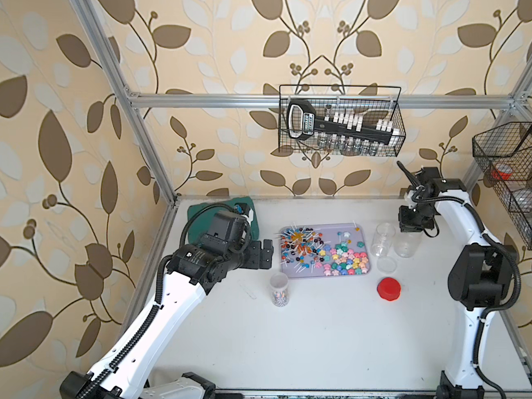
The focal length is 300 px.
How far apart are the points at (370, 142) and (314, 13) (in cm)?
35.9
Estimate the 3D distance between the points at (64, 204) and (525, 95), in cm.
128.5
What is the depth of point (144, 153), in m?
1.071
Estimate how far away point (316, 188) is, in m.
1.232
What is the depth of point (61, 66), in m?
0.698
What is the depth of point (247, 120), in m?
0.996
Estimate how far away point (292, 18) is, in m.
0.783
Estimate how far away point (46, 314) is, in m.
0.661
